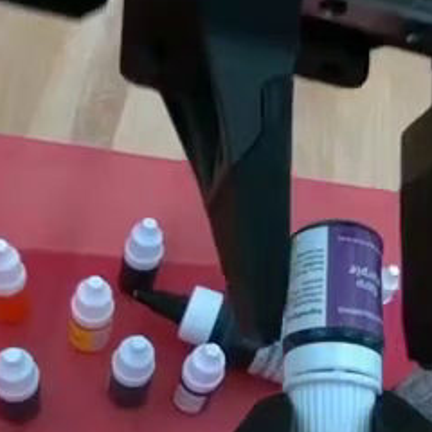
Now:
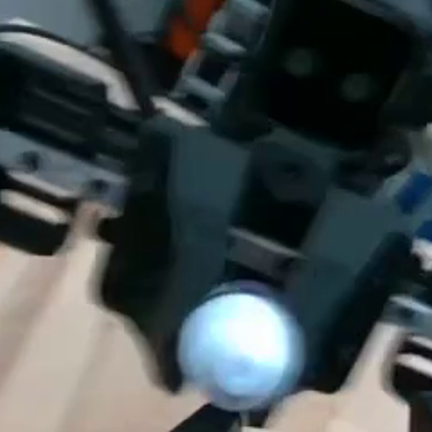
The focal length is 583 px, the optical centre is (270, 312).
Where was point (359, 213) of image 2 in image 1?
moved
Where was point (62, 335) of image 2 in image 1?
hidden
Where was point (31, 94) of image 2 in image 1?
moved
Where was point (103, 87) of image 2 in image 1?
out of view
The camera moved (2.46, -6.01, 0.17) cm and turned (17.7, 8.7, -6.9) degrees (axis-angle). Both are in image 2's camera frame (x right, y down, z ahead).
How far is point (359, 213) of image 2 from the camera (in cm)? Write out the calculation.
Match in image 1: it moved, so can't triangulate
Depth ≈ 15.7 cm
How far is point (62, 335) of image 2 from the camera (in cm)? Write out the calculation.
Match in image 1: hidden, so can't triangulate
Depth ≈ 38.9 cm
